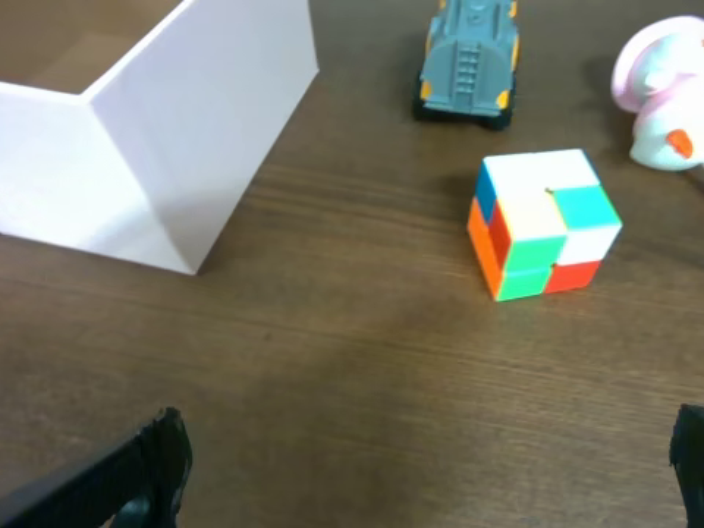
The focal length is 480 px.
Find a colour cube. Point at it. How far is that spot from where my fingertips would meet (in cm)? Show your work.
Where the fingertips would meet: pixel (417, 437), depth ~ 9.5 cm
Colour cube: pixel (544, 222), depth ~ 20.2 cm
Forward = object depth - fingertip depth = 20.2 - 9.5 = 10.7 cm
Right of the fingertips ~ 5.4 cm
Down from the fingertips ~ -5.2 cm
Total distance = sqrt(forward**2 + right**2 + down**2) = sqrt(10.7**2 + 5.4**2 + (-5.2)**2) = 13.1 cm
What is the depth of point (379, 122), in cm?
31.6
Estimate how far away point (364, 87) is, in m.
0.338
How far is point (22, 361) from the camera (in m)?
0.210
